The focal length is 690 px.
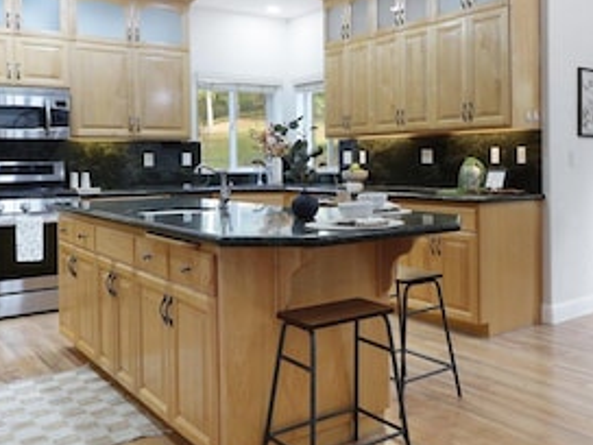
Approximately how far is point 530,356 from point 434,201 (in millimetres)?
1266

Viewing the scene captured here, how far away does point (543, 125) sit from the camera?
449cm

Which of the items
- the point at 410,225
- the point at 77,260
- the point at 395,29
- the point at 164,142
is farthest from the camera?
the point at 164,142

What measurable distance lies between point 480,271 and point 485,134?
4.28ft

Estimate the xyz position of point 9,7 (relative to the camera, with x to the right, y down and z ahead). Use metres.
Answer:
(-2.17, -1.70, 5.87)

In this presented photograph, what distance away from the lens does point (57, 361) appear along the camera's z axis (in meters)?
4.43

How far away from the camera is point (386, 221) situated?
8.88 feet

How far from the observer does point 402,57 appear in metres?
5.34

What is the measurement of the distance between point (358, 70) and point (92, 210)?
9.44 feet

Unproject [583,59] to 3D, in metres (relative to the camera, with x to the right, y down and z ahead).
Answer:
(2.07, -1.18, 4.65)

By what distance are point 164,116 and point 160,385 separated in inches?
151

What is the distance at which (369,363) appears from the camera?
116 inches

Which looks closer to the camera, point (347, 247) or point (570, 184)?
point (347, 247)

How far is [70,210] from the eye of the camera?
13.2 feet

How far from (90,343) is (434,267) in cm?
213

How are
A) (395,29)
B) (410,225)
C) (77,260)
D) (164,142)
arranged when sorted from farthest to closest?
1. (164,142)
2. (395,29)
3. (77,260)
4. (410,225)

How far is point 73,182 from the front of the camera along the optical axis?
6323 mm

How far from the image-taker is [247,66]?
736cm

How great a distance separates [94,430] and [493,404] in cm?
176

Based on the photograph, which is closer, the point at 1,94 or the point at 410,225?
the point at 410,225

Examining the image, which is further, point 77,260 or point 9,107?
point 9,107

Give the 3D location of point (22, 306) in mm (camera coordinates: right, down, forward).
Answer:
(-1930, 589, 5668)

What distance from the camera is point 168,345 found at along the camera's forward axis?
2988mm
